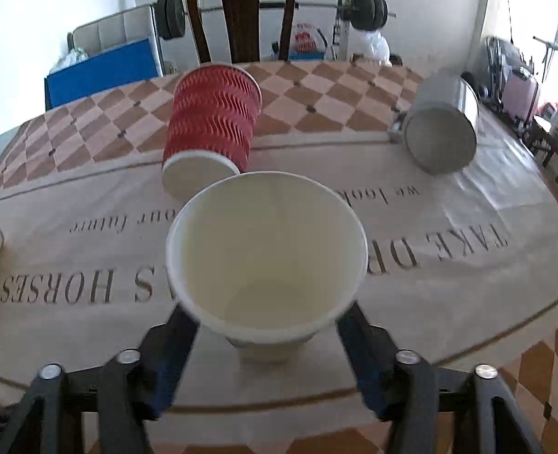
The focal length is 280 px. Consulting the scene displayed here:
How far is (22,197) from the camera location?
0.24 meters

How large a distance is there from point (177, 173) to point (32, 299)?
0.559ft

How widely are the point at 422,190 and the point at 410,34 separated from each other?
8.270 ft

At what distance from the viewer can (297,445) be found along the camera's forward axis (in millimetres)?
123

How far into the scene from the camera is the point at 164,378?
0.222 ft

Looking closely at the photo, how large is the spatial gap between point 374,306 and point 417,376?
0.12m

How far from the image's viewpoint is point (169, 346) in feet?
0.25

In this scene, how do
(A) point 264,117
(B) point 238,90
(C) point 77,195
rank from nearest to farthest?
(B) point 238,90
(C) point 77,195
(A) point 264,117

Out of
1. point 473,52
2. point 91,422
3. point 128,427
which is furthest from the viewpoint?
point 473,52

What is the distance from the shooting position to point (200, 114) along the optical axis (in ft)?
0.65

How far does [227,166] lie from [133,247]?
0.327 feet

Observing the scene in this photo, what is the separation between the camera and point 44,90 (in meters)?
0.70

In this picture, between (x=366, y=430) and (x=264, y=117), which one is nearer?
(x=366, y=430)

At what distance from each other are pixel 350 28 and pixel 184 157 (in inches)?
80.67

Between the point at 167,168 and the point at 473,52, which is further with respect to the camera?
the point at 473,52

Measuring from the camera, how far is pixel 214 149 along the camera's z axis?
0.19 m

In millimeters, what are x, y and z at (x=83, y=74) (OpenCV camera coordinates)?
(-717, -571, 755)

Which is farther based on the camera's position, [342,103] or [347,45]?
[347,45]

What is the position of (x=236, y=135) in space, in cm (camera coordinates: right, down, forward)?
(-3.1, -6.9, 20.6)

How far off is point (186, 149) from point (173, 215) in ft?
0.21

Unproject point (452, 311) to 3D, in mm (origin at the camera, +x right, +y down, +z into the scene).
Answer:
(126, 60, 171)

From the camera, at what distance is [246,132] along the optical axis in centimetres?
21.9

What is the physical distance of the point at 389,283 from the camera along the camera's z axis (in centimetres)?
18.7
